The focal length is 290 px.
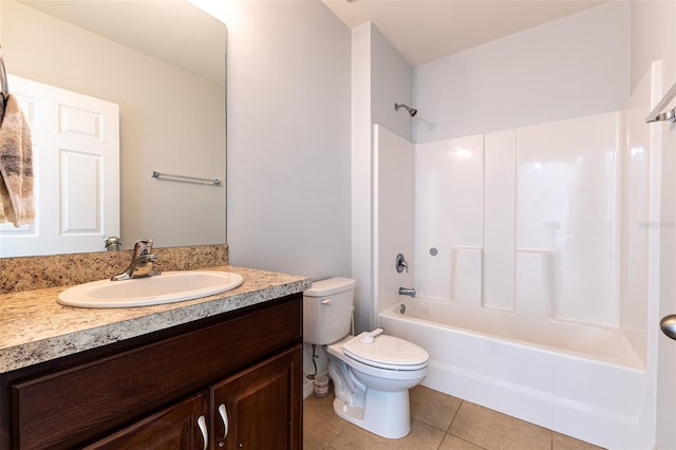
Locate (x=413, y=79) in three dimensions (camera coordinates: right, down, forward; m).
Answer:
(0.69, -1.34, 2.71)

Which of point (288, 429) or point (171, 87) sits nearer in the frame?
point (288, 429)

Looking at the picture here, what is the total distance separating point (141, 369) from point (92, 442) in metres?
0.14

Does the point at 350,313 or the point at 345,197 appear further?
the point at 345,197

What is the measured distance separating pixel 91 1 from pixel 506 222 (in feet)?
8.54

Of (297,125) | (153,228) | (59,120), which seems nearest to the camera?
(59,120)

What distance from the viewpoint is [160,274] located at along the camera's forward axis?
3.51 feet

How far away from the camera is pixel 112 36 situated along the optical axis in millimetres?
1061

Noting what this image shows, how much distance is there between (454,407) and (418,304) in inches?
34.2

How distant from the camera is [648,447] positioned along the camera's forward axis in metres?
1.36

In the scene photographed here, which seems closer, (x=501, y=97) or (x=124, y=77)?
(x=124, y=77)

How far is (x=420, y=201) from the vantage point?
8.75 ft

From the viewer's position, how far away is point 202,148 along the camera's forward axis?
1.32 meters

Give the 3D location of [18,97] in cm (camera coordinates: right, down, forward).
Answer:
(-93, -37, 86)

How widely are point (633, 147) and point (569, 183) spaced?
42 centimetres

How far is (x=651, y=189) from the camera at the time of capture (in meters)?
1.42

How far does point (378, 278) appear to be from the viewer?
6.97 ft

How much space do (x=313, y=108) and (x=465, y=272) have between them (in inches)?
68.4

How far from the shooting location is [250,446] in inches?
35.2

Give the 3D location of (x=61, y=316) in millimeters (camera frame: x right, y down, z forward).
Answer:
(-590, 195, 630)

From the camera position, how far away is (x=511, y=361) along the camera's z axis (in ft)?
5.61

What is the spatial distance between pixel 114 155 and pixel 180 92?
395mm

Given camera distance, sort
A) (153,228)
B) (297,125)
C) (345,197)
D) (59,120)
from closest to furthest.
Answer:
(59,120) < (153,228) < (297,125) < (345,197)
